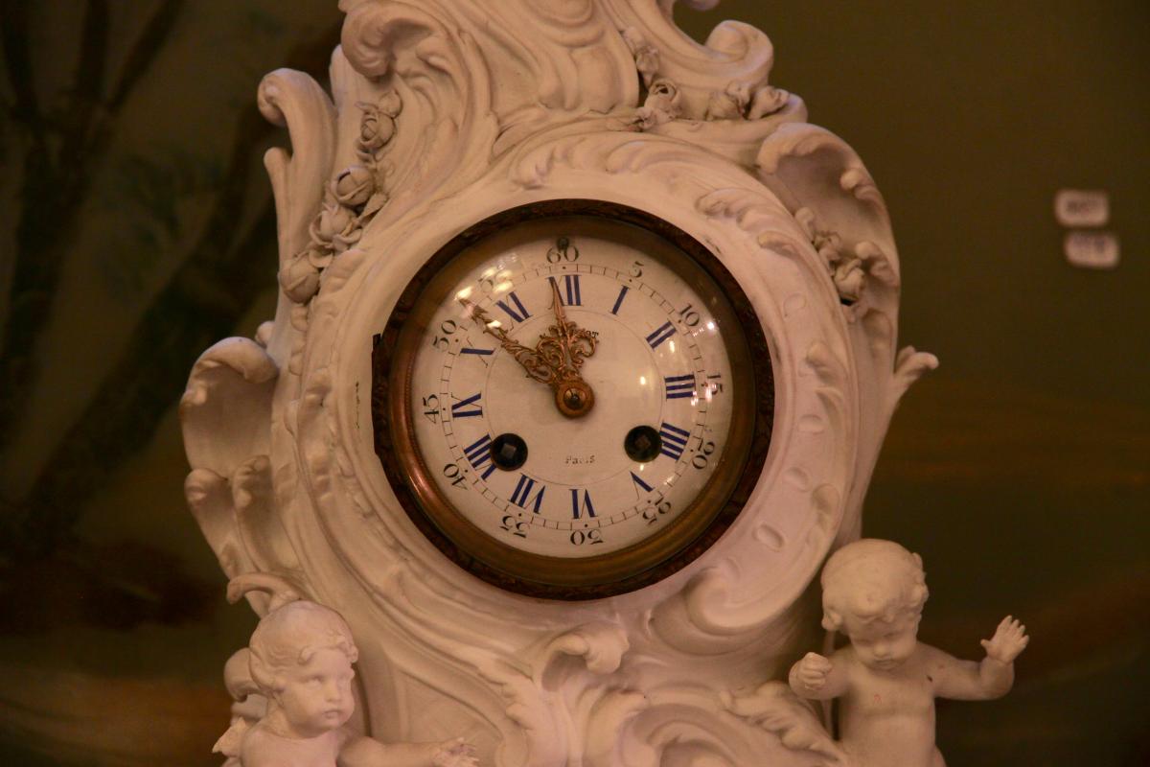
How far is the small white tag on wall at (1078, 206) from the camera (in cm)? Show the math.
Opposite edges: (1053, 208), (1110, 208)
Physical span ≈ 9.9 cm
Span in pixels = 1110 − 1053 = 57 px
Focal length ≈ 1710 px
Depth = focal length × physical span ÷ span in pixels = 1710 × 9.9 ÷ 57 = 297.0 cm
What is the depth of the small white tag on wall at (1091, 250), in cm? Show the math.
Opposite edges: (1063, 249), (1120, 251)
Physical span ≈ 9.9 cm
Span in pixels = √((1120 − 1063)² + (251 − 249)²) = 57 px
Depth = focal length × physical span ÷ span in pixels = 1710 × 9.9 ÷ 57 = 297.0 cm
